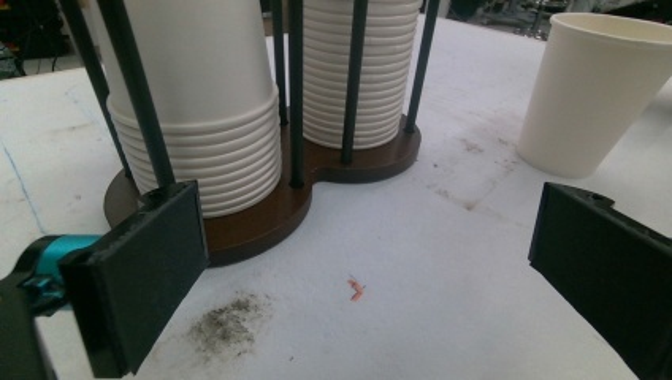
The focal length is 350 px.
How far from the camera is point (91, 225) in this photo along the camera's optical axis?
0.172 meters

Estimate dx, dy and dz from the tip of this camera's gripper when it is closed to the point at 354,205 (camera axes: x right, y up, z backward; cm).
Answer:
(0.1, -0.1, -8.3)

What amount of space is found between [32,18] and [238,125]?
2385 millimetres

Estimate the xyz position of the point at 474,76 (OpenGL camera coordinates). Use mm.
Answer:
(159, 130, -393)

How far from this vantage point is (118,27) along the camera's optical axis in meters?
0.097

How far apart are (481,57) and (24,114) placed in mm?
487

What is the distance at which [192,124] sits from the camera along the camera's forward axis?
0.449ft

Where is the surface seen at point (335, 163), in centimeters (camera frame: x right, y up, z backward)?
(-0.1, 1.6, -20.9)

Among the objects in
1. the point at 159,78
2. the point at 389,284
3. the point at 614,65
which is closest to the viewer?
the point at 159,78

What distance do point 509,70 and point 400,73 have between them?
282 mm

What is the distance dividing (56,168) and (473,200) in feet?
0.832

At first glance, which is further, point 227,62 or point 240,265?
point 240,265

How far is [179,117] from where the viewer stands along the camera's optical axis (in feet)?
0.443

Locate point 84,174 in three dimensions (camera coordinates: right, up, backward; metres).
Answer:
(-0.150, 0.009, -0.204)

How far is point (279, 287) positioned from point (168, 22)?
4.33 inches

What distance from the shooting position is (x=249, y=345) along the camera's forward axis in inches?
5.03

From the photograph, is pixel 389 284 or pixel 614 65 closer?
pixel 389 284

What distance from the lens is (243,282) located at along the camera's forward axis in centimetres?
15.0

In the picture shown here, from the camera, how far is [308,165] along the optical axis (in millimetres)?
206

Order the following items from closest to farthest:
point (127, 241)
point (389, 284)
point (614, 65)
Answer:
point (127, 241) → point (389, 284) → point (614, 65)

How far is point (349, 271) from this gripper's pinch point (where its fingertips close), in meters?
0.055

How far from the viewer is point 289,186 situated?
0.190 m

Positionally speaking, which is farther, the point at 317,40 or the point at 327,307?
the point at 317,40

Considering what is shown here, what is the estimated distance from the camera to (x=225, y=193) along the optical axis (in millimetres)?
160

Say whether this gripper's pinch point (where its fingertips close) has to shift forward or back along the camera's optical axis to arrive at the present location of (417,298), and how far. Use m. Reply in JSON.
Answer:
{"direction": "forward", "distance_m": 0.036}

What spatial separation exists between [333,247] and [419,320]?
5.2cm

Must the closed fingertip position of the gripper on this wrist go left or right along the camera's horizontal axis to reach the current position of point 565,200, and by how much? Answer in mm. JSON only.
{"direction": "right", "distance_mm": 46}
